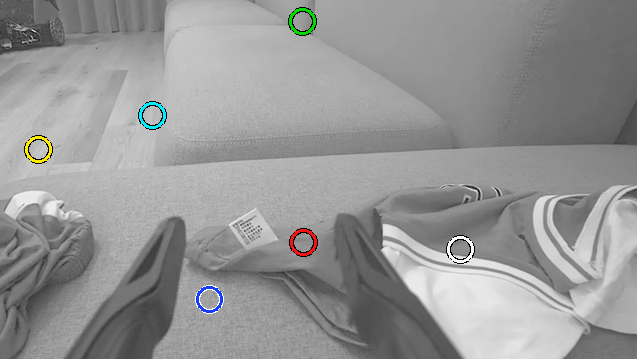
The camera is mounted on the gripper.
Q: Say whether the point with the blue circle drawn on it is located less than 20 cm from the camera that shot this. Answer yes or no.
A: no
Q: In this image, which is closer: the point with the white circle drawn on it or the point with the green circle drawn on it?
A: the point with the white circle drawn on it
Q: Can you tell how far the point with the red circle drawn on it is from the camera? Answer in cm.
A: 28.7 cm
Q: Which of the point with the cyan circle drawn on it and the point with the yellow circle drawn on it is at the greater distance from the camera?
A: the point with the cyan circle drawn on it
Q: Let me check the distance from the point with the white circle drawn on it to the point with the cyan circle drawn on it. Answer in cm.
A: 154.1 cm
